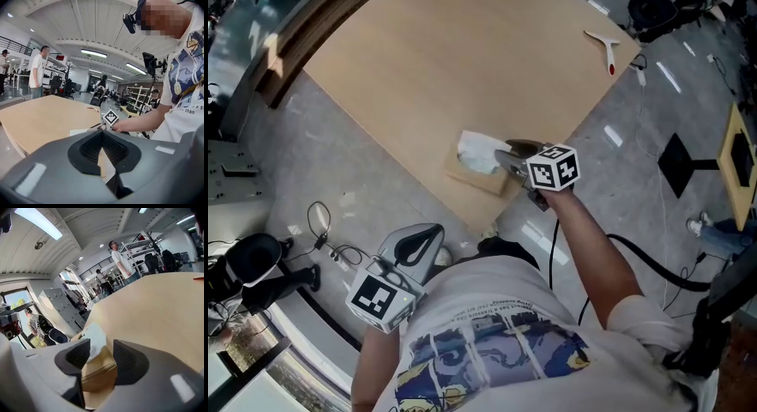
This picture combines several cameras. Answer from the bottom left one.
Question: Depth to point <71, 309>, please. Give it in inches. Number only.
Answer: 82.8

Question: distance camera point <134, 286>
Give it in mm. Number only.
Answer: 635

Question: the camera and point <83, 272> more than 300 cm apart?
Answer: Yep.

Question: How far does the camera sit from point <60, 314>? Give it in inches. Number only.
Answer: 60.6

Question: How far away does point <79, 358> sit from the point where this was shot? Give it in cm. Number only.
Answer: 6.9

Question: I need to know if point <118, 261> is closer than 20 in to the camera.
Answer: Nope.

